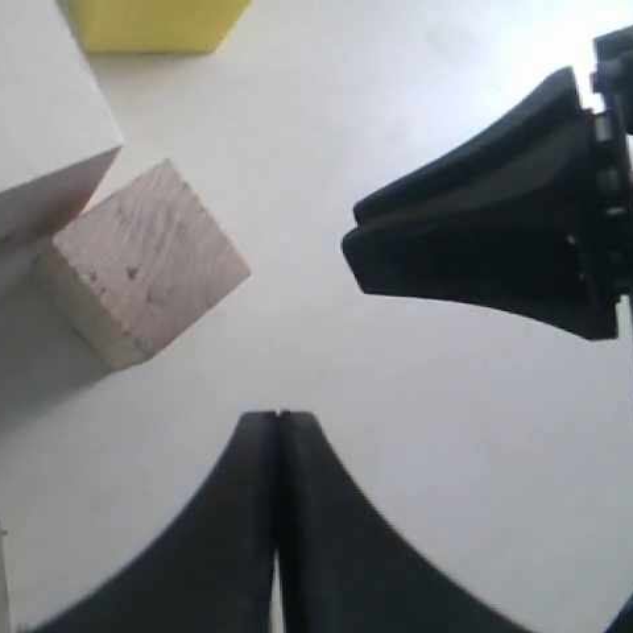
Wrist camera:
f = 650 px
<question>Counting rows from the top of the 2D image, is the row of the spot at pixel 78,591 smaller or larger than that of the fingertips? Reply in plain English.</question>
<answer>The row number is larger for the spot at pixel 78,591.</answer>
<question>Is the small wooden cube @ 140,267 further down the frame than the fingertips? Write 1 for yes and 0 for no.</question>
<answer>0.</answer>
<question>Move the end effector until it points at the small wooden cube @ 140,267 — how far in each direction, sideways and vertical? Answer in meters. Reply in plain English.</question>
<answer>0.045 m to the left and 0.005 m up to line up with the small wooden cube @ 140,267.</answer>
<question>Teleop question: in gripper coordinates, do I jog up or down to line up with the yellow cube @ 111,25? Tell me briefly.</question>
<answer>It's up.</answer>
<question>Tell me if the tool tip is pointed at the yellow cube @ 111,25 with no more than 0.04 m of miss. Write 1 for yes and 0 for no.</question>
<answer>0</answer>
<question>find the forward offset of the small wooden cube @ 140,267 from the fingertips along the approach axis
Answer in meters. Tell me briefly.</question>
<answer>Looks like 0.096 m.</answer>
